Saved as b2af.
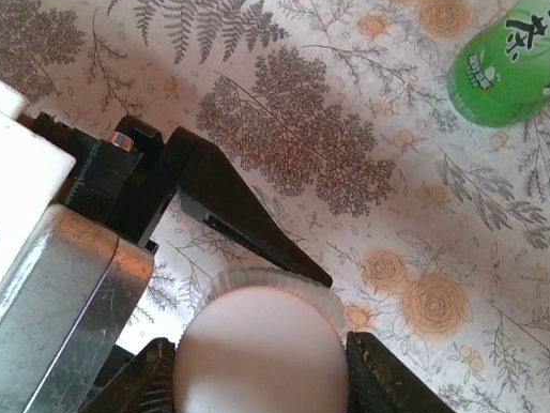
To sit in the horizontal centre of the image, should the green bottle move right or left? left
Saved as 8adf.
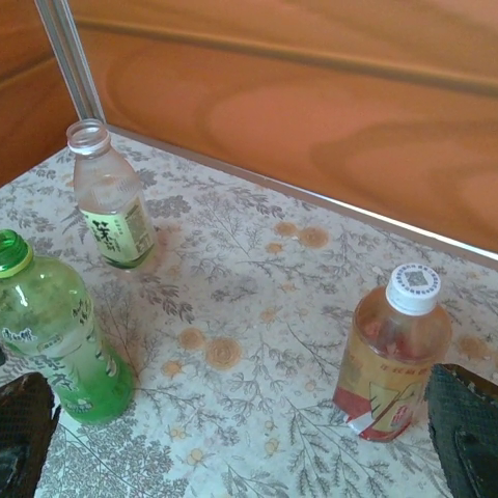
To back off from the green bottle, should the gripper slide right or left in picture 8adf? right
